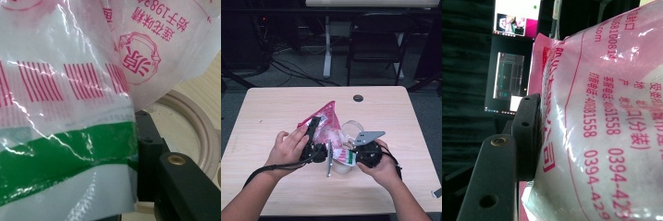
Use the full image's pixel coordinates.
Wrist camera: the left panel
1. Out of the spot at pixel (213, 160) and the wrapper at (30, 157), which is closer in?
The wrapper at (30, 157)
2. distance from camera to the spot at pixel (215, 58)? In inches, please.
Roughly 11.6 inches
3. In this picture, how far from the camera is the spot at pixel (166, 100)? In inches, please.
Roughly 5.6 inches
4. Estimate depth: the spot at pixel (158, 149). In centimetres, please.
Roughly 7.7 centimetres
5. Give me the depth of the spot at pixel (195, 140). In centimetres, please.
Roughly 13.1 centimetres
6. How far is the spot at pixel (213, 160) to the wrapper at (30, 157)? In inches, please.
Roughly 3.9 inches
